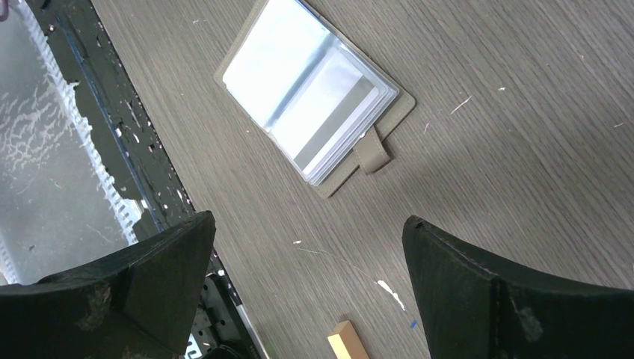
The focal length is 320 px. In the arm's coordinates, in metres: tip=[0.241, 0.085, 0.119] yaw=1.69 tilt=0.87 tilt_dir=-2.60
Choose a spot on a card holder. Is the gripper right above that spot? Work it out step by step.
Card holder: pixel (368, 156)
Going straight down, the gripper lands at: (371, 193)
Error right in the image ≈ 0.001 m
Error up in the image ≈ 0.028 m
Image right, in the arm's axes = (cos(yaw), sin(yaw)) = (cos(1.69), sin(1.69)) = (-0.119, 0.993)
Image up, in the arm's axes = (-sin(yaw), cos(yaw)) = (-0.993, -0.119)
Move = error right * image right + error up * image up = 0.001 * (-0.119, 0.993) + 0.028 * (-0.993, -0.119) = (-0.028, -0.002) m
Goal = tip + move = (0.241, 0.085) + (-0.028, -0.002) = (0.213, 0.083) m
Length of the move = sqrt((-0.028)^2 + (-0.002)^2) = 0.028 m
Lined up (within 0.02 m)? 0.028 >= 0.02, so no
